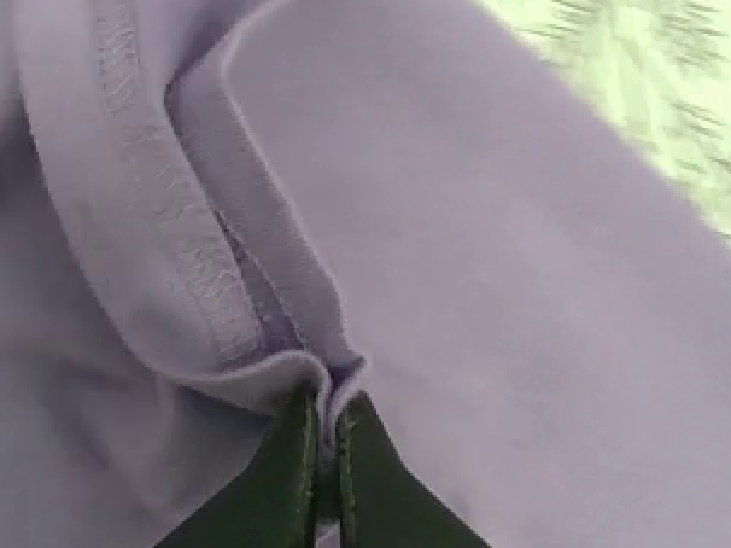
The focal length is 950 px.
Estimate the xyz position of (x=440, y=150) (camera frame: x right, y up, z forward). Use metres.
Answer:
(0.014, 0.024, 0.183)

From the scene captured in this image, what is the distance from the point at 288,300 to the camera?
164 millimetres

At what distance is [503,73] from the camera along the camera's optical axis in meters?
0.186

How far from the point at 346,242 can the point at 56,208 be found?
52 mm

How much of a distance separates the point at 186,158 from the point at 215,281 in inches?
0.86

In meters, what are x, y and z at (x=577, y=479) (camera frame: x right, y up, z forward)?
(0.043, -0.041, 0.192)

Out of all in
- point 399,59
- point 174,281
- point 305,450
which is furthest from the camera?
point 399,59

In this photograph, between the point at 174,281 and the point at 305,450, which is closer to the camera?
the point at 305,450

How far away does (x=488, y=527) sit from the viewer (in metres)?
0.186

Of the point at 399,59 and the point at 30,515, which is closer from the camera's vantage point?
the point at 30,515

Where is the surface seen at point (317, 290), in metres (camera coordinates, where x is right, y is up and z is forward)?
(-0.009, -0.003, 0.166)

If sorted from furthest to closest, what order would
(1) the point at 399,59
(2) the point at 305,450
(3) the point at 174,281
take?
(1) the point at 399,59 → (3) the point at 174,281 → (2) the point at 305,450

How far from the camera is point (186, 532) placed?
0.291 ft

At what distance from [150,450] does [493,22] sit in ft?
0.337

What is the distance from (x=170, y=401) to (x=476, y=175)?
73 millimetres

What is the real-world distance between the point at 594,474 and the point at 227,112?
0.336ft

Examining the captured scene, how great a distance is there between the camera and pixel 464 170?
0.185 meters

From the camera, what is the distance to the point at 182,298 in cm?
15.6

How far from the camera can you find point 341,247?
17.7 cm

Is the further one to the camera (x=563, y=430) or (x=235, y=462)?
(x=563, y=430)

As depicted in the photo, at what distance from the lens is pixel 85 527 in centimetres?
15.8

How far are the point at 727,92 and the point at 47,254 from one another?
14.9cm

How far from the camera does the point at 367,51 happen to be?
0.178 m
